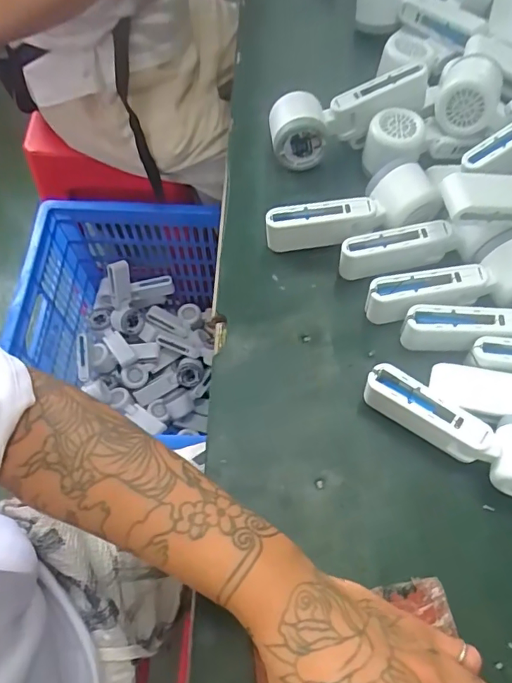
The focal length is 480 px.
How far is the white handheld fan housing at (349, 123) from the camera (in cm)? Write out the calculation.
Edges: (271, 138), (425, 101)
Real size ≈ 16.6 cm
Size in pixels = sqrt((425 - 271)^2 + (138 - 101)^2) = 158 px
Distance = focal length * real size / size in pixels = 480 * 16.6 / 158 = 50.4 cm
